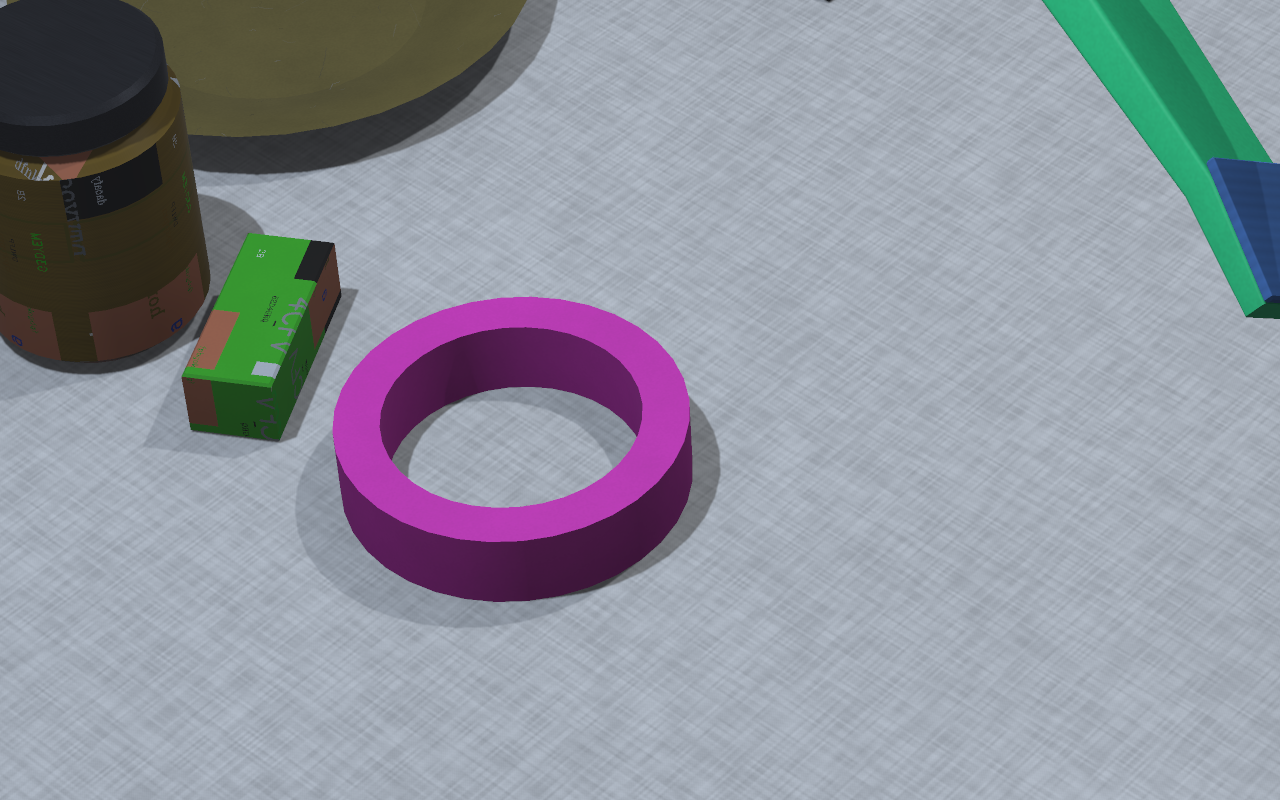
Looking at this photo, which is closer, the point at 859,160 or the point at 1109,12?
the point at 1109,12

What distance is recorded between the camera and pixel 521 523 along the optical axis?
41.48 inches

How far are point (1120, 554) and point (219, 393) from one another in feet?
0.876

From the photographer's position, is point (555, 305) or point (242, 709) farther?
point (555, 305)

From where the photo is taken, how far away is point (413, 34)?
125.4 cm

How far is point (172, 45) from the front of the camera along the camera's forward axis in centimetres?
125.6

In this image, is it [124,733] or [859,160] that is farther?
[859,160]

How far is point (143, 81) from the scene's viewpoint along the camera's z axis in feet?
3.582

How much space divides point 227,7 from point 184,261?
161 millimetres

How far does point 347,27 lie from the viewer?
1.258 meters

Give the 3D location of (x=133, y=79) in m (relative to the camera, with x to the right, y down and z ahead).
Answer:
(-0.147, -0.093, 1.091)

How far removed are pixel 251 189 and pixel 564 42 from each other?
122 millimetres

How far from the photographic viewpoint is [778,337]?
1.141 meters

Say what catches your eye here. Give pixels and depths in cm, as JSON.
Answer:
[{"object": "jar", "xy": [94, 184], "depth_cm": 109.4}, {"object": "box", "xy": [262, 337], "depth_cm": 111.7}]

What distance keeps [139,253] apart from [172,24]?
0.551 ft

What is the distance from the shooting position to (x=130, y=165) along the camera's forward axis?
109.7cm

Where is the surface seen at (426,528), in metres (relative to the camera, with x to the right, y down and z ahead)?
(-0.060, 0.036, 1.054)

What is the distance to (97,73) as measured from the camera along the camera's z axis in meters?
1.094
